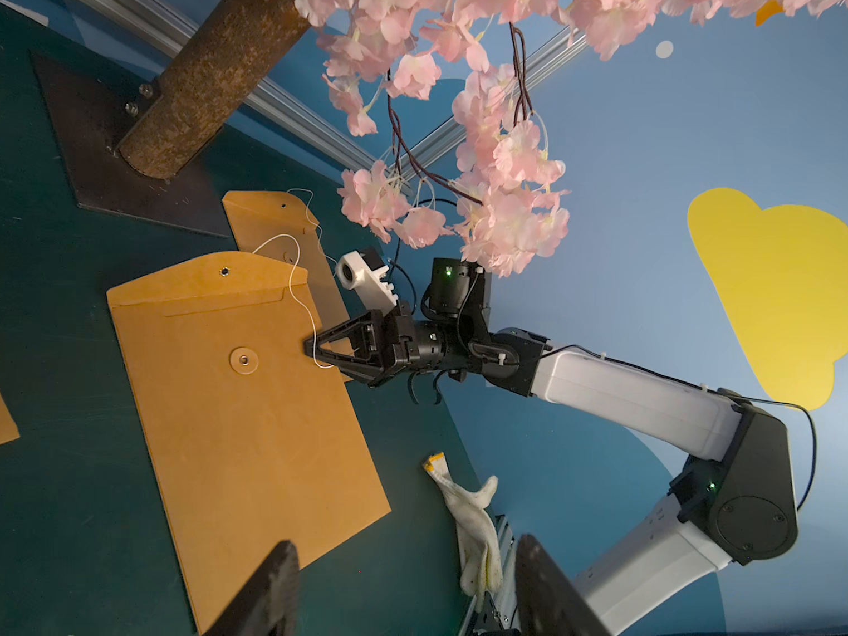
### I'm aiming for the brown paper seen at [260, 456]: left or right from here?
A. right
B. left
B

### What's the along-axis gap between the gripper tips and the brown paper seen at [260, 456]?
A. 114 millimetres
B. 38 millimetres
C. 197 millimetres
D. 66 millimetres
C

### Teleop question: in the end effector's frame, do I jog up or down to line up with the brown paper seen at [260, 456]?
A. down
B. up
A

